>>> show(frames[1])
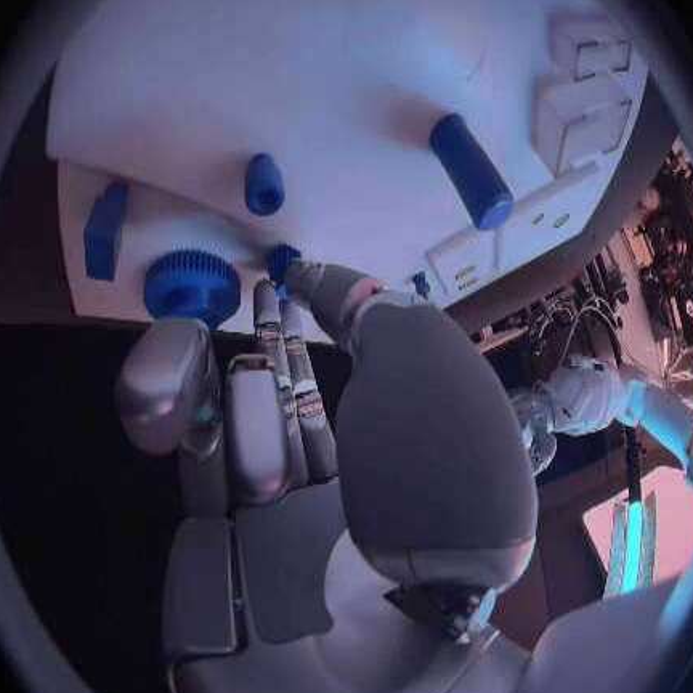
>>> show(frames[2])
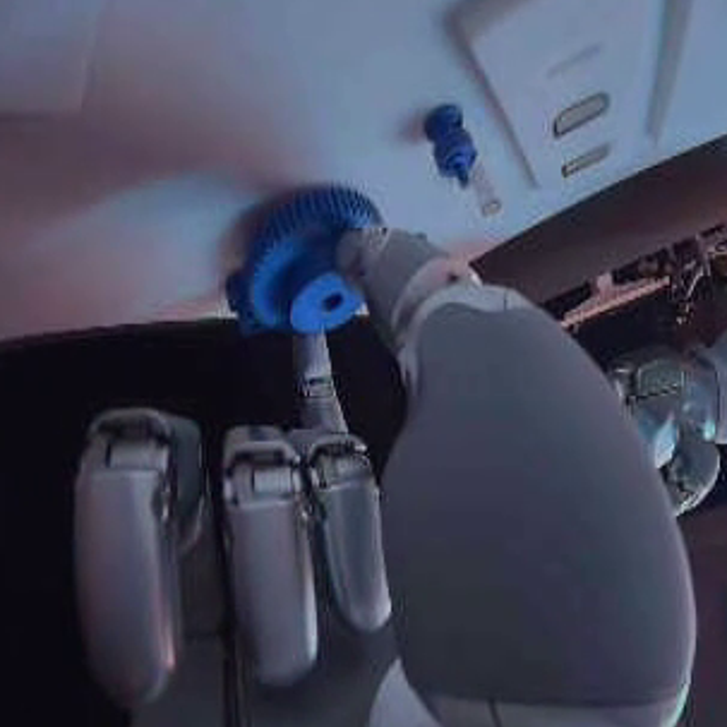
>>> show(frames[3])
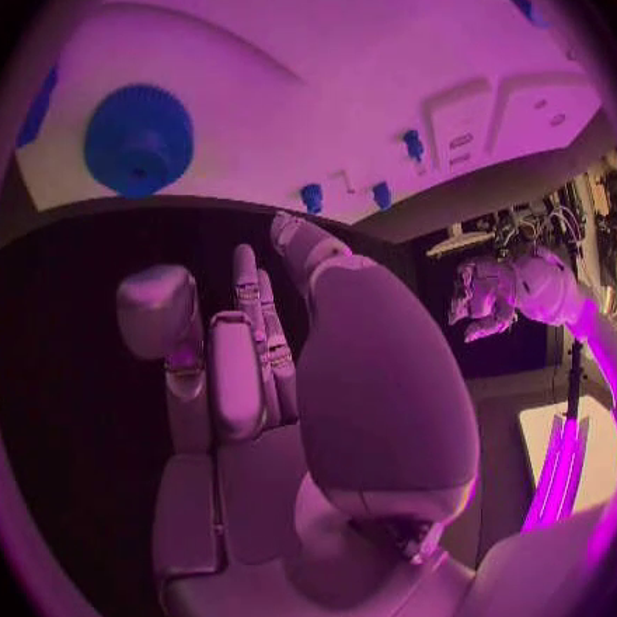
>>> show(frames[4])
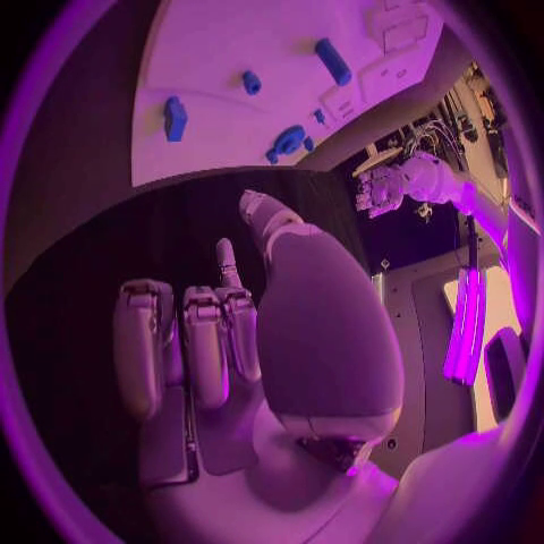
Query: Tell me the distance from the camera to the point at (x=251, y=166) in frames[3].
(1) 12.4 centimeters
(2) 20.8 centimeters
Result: 1
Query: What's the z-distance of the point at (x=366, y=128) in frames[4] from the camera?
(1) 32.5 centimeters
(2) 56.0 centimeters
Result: 1
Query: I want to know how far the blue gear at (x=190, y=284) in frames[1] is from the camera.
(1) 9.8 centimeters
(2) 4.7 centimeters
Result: 1
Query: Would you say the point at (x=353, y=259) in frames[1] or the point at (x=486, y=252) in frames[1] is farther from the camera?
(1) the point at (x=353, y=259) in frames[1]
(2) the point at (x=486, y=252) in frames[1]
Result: 2
